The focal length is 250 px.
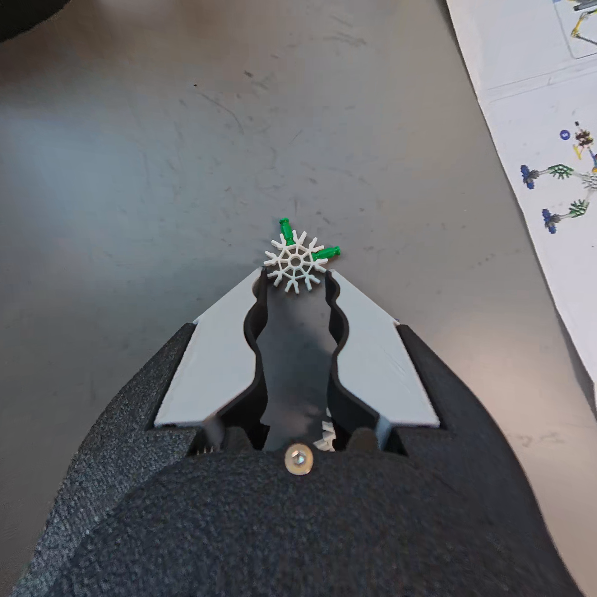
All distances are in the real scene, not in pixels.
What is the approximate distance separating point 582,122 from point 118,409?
0.287m

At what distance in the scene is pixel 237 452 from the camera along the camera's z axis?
0.172 ft

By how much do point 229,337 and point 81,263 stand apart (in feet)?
0.441

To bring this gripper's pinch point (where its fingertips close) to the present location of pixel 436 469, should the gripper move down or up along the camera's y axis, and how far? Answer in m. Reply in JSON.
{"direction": "down", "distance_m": 0.051}

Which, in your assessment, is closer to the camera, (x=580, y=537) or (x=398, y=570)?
(x=398, y=570)

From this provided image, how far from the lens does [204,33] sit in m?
0.167

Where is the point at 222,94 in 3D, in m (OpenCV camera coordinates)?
(-0.050, -0.134, 0.164)

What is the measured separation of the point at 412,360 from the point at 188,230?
0.477ft

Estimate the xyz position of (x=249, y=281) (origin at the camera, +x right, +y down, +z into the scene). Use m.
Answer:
(-0.023, -0.008, 0.121)

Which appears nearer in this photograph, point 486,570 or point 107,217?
point 486,570

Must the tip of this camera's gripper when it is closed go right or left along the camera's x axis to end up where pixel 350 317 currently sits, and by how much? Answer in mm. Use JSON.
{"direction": "right", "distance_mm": 20}

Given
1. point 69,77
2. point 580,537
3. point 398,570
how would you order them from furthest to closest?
point 69,77
point 580,537
point 398,570

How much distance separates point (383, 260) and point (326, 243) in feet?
0.123

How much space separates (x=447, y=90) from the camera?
16.4 cm

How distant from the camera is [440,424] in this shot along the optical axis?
63 millimetres

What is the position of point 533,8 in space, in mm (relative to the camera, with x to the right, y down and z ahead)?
(156, -193, 167)

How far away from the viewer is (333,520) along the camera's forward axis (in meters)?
0.044

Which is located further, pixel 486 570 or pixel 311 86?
pixel 311 86

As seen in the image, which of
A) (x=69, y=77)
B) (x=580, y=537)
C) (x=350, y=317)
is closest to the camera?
(x=350, y=317)

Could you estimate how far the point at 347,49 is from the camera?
0.546 feet

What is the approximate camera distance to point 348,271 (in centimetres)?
15.6

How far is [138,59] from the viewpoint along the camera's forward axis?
0.166 m

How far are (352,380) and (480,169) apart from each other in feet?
0.559

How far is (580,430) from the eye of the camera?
0.147 metres

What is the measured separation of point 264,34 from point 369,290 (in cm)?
18.5

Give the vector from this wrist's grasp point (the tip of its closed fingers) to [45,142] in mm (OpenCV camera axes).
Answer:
(-163, -86, 9)

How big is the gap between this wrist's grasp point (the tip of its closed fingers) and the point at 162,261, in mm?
85
